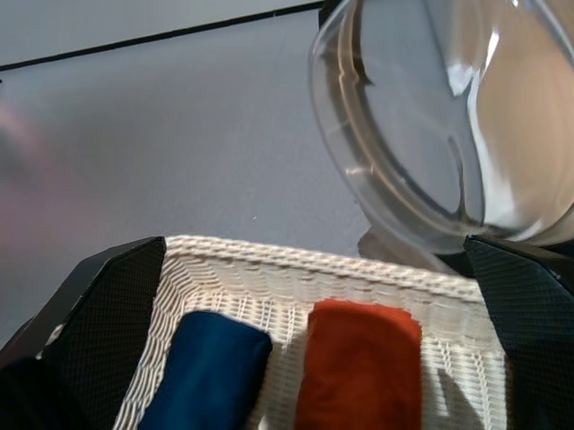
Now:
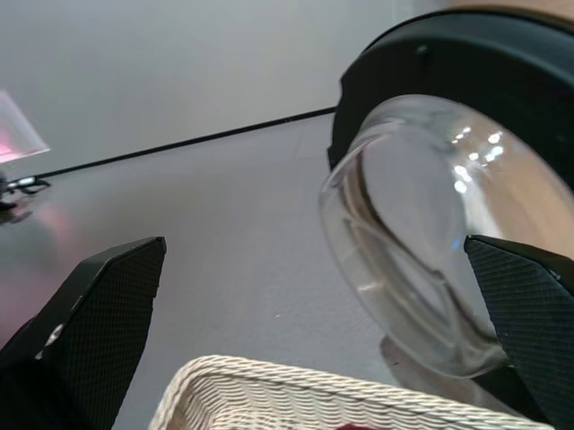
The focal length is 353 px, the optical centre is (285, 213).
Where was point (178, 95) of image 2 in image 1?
out of view
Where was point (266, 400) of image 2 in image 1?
[241, 282]
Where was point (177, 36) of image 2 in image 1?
out of view
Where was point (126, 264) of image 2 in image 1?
on the gripper
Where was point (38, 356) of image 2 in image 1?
on the gripper
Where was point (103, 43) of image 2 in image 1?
out of view
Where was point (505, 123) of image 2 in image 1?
out of view
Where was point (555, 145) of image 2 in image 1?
out of view
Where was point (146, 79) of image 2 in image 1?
out of view
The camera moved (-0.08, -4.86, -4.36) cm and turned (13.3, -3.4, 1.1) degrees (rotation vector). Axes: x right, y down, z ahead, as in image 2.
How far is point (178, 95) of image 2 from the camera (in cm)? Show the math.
In image 1: out of view, so can't triangulate
Estimated depth ≈ 185.3 cm
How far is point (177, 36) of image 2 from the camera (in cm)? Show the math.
In image 1: out of view, so can't triangulate
Estimated depth ≈ 165.2 cm
